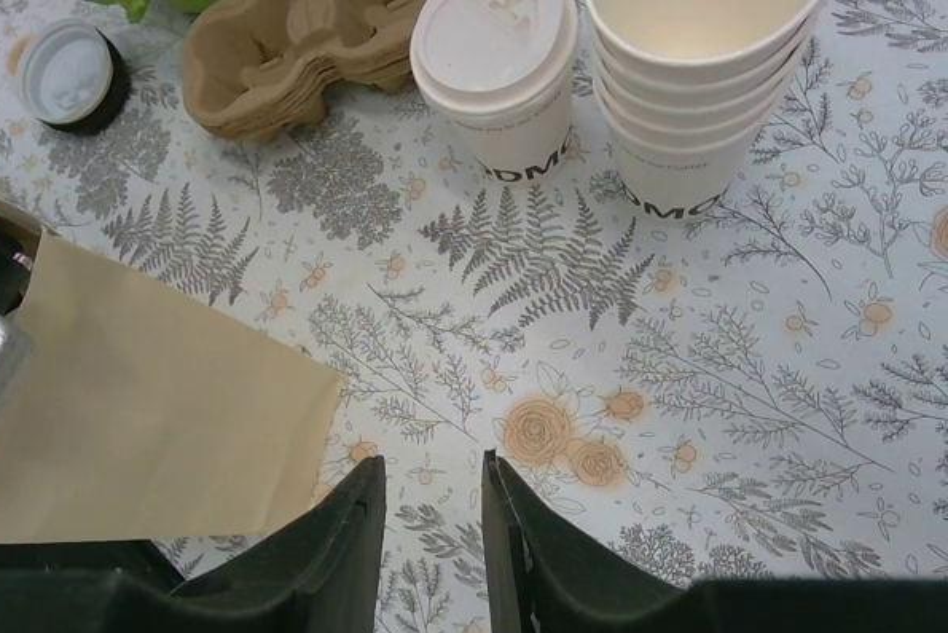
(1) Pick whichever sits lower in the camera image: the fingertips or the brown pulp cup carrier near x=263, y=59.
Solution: The fingertips
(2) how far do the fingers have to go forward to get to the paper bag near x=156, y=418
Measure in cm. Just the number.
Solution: 10
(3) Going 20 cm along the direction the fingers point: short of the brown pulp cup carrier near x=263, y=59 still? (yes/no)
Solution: Yes
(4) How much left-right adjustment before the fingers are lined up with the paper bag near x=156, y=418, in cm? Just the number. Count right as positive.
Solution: -13
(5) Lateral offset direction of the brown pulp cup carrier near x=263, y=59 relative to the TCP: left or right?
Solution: left
